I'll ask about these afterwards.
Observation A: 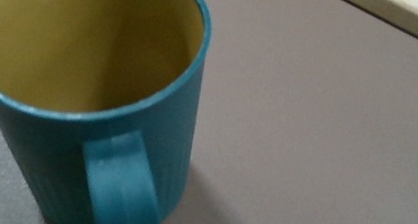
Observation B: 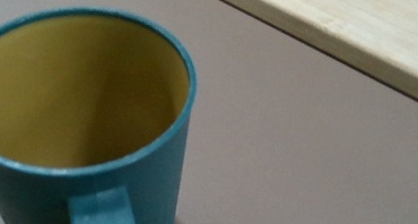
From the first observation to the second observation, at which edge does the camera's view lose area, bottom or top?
bottom
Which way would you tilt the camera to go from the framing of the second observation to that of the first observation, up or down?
down
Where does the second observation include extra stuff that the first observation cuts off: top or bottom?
top
